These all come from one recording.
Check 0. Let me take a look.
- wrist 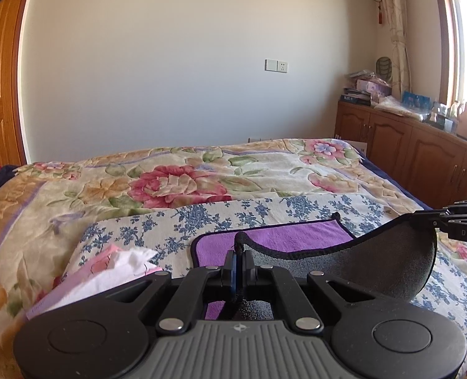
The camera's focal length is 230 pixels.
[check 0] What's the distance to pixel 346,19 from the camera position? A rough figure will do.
The picture puts pixel 346,19 at a depth of 1263mm.
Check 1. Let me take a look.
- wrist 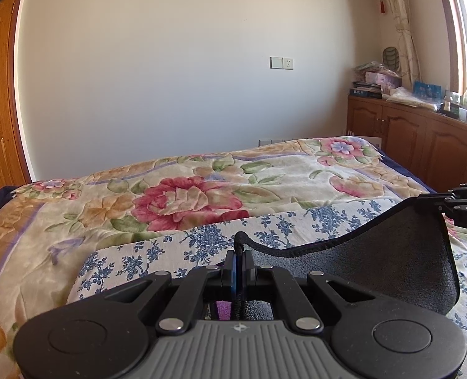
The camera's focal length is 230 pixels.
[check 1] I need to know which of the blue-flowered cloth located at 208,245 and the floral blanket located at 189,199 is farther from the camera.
Ranking the blue-flowered cloth located at 208,245 and the floral blanket located at 189,199 by depth, the farther comes out as the floral blanket.
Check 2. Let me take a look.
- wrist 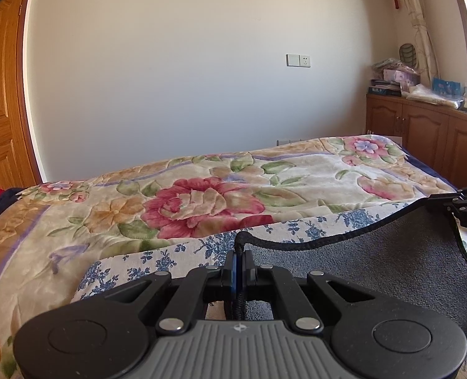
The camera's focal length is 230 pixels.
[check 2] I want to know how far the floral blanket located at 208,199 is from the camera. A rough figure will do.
From where the picture was taken, the floral blanket located at 208,199 is about 474mm away.
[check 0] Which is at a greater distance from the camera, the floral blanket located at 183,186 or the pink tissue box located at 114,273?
Of the pair the floral blanket located at 183,186 and the pink tissue box located at 114,273, the one farther out is the floral blanket.
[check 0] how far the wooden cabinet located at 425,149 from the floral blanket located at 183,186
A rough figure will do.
The segment joining the wooden cabinet located at 425,149 and the floral blanket located at 183,186 has a length of 1174mm.
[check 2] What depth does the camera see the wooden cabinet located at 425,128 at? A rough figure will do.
Measured from the camera, the wooden cabinet located at 425,128 is 899mm away.
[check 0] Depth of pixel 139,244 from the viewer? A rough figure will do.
The z-distance from the camera to pixel 139,244 is 325mm.
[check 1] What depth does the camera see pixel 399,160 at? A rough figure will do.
Pixel 399,160 has a depth from the camera of 1104mm.
